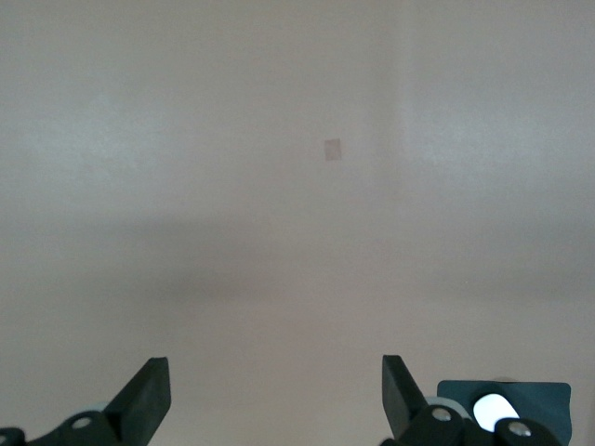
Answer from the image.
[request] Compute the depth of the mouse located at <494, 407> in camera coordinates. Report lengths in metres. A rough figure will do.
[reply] Roughly 0.55 metres.
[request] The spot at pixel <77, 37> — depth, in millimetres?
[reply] Estimated at 507 millimetres.
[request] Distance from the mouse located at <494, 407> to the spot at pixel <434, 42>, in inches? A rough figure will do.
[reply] I'd say 22 inches.
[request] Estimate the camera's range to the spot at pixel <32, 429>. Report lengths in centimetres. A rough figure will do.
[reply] 60 centimetres, roughly.
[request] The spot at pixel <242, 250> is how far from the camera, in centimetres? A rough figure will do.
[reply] 54 centimetres.
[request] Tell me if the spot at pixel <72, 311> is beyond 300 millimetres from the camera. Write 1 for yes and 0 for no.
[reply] 1
